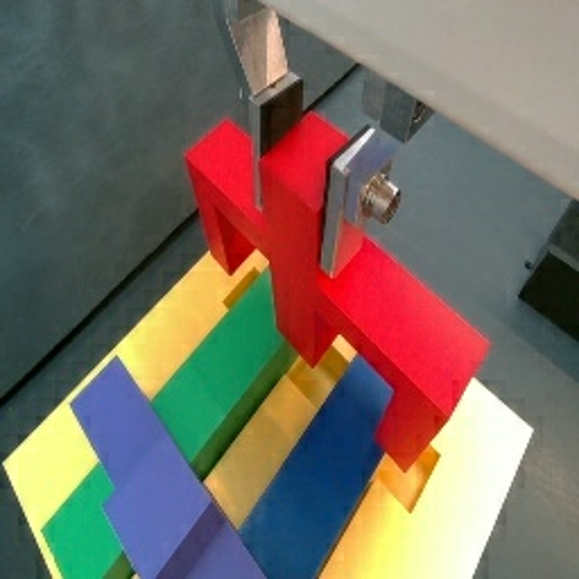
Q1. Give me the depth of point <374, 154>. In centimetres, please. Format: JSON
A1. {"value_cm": 11.1}

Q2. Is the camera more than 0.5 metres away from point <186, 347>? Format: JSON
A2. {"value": false}

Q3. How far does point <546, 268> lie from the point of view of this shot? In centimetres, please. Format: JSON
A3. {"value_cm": 28.0}

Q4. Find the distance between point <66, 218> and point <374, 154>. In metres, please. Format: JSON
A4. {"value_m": 0.287}

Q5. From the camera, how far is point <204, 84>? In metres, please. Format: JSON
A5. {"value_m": 0.358}

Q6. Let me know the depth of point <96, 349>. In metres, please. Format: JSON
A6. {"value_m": 0.309}

